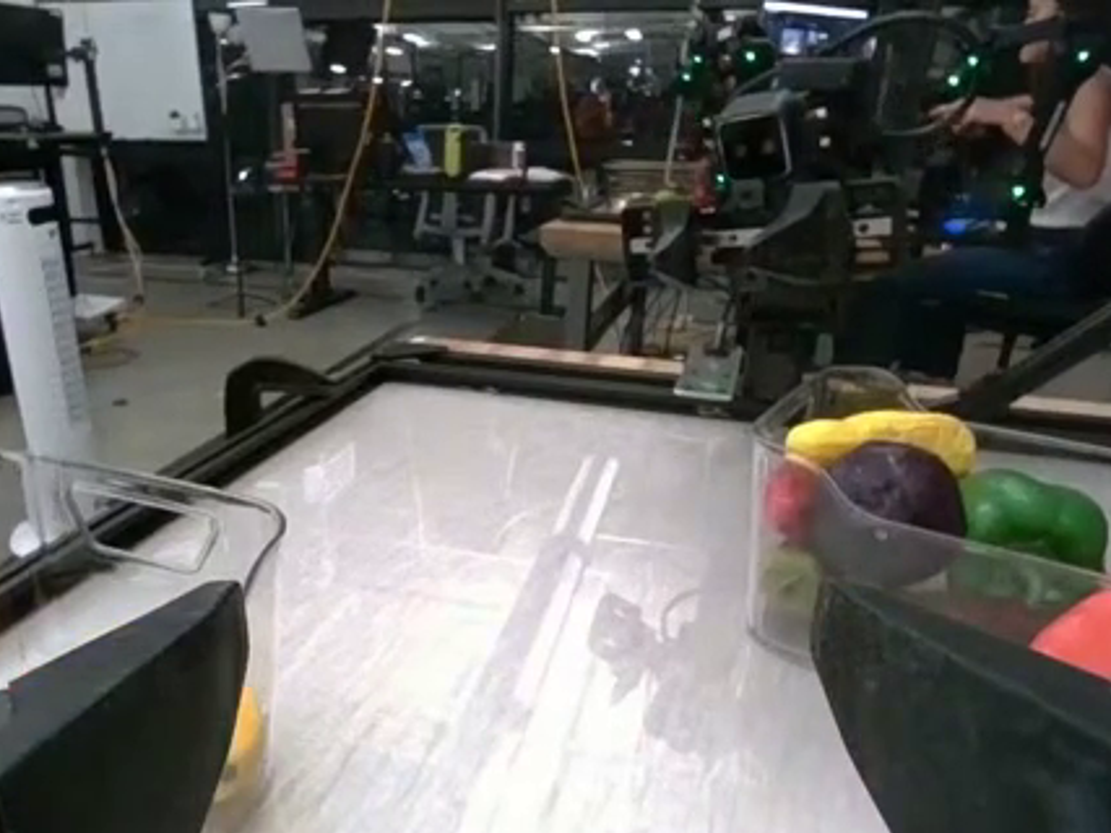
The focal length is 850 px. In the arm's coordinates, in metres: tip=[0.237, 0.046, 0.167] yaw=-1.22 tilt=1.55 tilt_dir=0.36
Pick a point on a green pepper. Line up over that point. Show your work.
Green pepper: at (1031, 519)
Where the gripper would land: below the image
Offset right in the image ≈ 0.263 m
Offset up in the image ≈ 0.267 m
Image right, in the arm's axes = (cos(yaw), sin(yaw)) = (cos(-1.22), sin(-1.22)) = (0.344, -0.939)
Image up, in the arm's axes = (-sin(yaw), cos(yaw)) = (0.939, 0.344)
Move = offset right × image right + offset up × image up = 0.263 × (0.344, -0.939) + 0.267 × (0.939, 0.344) = (0.341, -0.155) m
New position = tip + move = (0.237, 0.046) + (0.341, -0.155) = (0.578, -0.109) m
Distance to move = √(0.341² + (-0.155)²) = 0.375 m
Lined up to begin with (within 0.02 m)? 0.375 ≥ 0.02, so no
